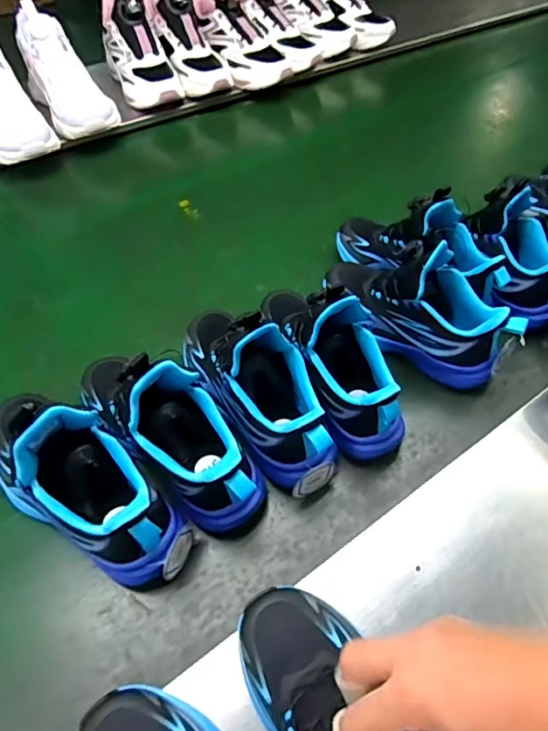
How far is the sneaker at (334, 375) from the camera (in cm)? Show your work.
Opposite edges: (292, 291), (387, 457)
True span across the line of sight ~ 20.1 cm
Span in pixels = sqrt((387 - 292)**2 + (457 - 291)**2) = 191 px
Focal length ~ 510 px
Distance = focal length * true span / span in pixels = 510 * 20.1 / 191 = 53.7 cm
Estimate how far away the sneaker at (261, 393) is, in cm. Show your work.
Opposite edges: (206, 312), (328, 484)
True span across the line of sight ~ 21.5 cm
Span in pixels = sqrt((328 - 206)**2 + (484 - 312)**2) = 211 px
Distance = focal length * true span / span in pixels = 510 * 21.5 / 211 = 52.0 cm
